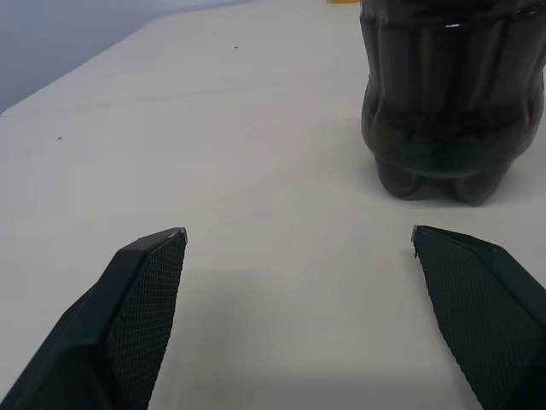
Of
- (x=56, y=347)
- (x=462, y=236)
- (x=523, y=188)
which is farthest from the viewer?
(x=523, y=188)

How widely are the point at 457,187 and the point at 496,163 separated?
17 millimetres

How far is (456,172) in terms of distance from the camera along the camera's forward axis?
0.386ft

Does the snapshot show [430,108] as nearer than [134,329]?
No

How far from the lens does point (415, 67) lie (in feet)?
0.332

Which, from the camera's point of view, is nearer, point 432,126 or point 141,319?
point 141,319

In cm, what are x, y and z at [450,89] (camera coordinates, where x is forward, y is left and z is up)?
(10.1, -5.4, 3.7)

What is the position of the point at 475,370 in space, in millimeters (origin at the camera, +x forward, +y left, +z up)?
(71, -43, -34)

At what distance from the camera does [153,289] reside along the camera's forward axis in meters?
0.075

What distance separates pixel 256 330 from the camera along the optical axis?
99 mm

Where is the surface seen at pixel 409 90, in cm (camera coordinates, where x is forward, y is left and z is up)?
(10.8, -4.4, 3.8)

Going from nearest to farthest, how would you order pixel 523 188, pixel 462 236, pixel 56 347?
pixel 56 347 < pixel 462 236 < pixel 523 188

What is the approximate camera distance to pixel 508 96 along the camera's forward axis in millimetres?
102

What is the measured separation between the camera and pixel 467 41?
0.090 m

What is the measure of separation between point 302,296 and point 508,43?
0.093 metres

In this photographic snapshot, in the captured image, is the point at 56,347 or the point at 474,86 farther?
the point at 474,86

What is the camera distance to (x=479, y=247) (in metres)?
0.075

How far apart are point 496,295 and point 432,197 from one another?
0.081m

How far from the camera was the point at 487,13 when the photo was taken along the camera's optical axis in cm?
8.4

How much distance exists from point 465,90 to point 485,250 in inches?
2.11

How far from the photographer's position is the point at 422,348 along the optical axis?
0.295ft

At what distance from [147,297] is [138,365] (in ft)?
0.043
